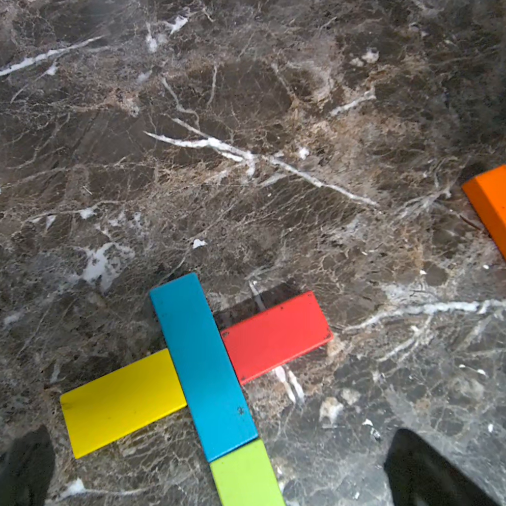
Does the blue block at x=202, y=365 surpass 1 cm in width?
Yes
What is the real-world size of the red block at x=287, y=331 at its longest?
Approx. 5.9 cm
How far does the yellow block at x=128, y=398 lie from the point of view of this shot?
Approx. 17.9 cm
